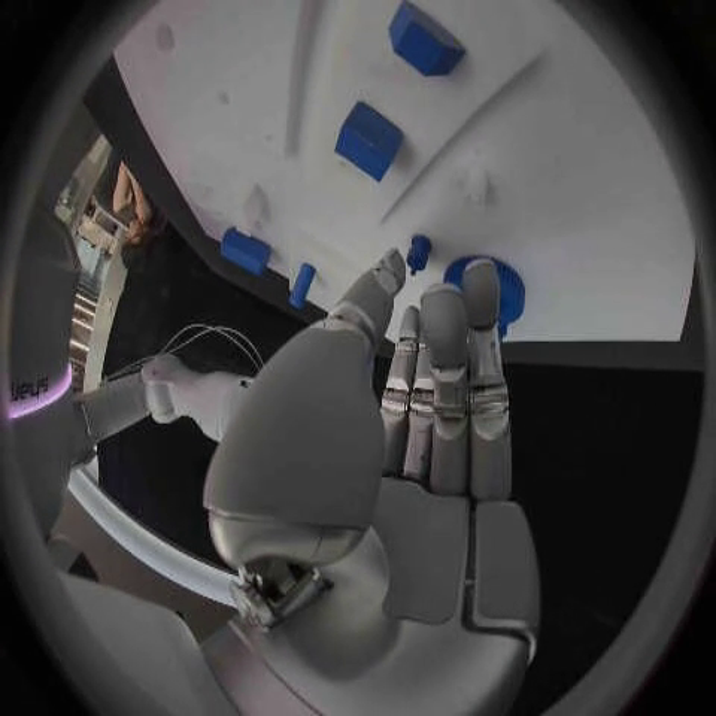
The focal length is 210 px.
Of the point at [355, 261] and the small blue peg at pixel [418, 251], the more distant from the viewpoint is the point at [355, 261].
Looking through the camera, the point at [257, 237] is about 20.2 centimetres away.
The camera's distance to the point at [387, 197] comes out to 9.6 centimetres.
